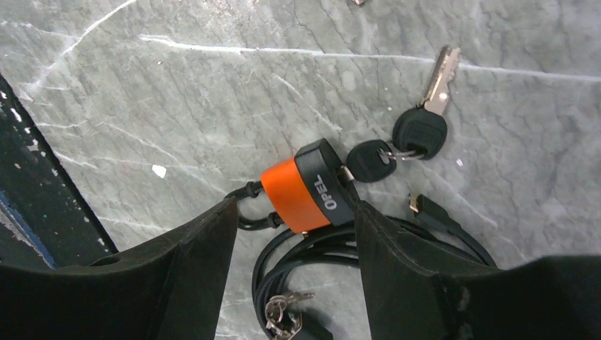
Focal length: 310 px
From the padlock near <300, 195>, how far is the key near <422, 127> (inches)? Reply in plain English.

About 2.8 in apart.

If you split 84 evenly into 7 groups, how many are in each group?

12 in each group

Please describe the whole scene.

Two black gripper fingers reach over a grey, marble-like surface with pale veins. Near their tips is a small lock with a key in it and another key attached by a ring, and below it are a coiled black cable and some small metal keys. A dark strip runs along the left edge.

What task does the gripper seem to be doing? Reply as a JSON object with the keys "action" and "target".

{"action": "reaching to grasp", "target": "lock with a key in it"}

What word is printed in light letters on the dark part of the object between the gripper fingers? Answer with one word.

OPEL

